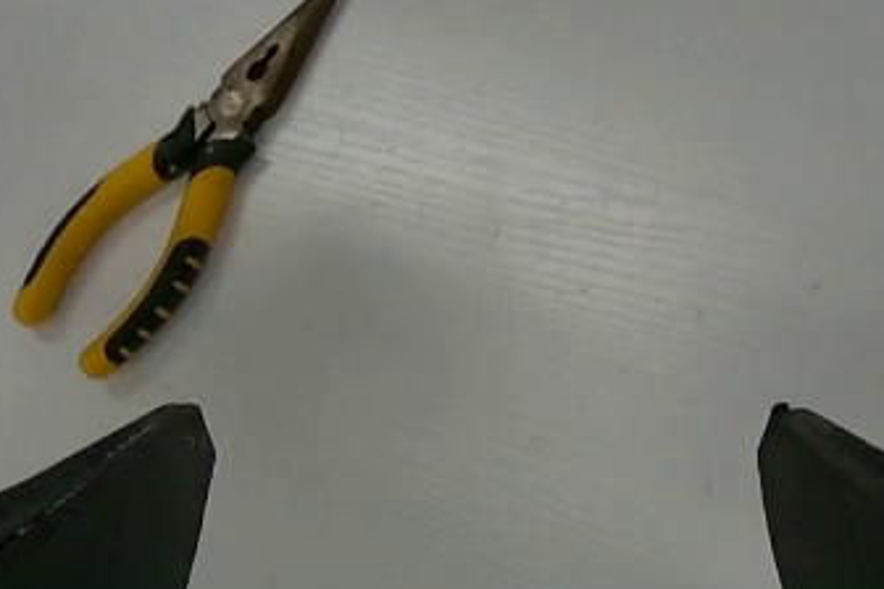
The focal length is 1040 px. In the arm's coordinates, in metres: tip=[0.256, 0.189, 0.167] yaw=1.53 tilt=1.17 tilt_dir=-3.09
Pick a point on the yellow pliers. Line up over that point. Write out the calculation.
Yellow pliers: pixel (209, 145)
Where the gripper would land: (612, 521)
Error right in the image ~ -0.132 m
Error up in the image ~ 0.130 m
Image right, in the arm's axes = (cos(yaw), sin(yaw)) = (cos(1.53), sin(1.53)) = (0.041, 0.999)
Image up, in the arm's axes = (-sin(yaw), cos(yaw)) = (-0.999, 0.041)
Move = error right * image right + error up * image up = -0.132 * (0.041, 0.999) + 0.130 * (-0.999, 0.041) = (-0.135, -0.127) m
Target = tip + move = (0.256, 0.189) + (-0.135, -0.127) = (0.121, 0.062) m
Distance to move = sqrt((-0.135)**2 + (-0.127)**2) = 0.185 m
Lined up before the move (within 0.02 m)? 0.185 >= 0.02, so no
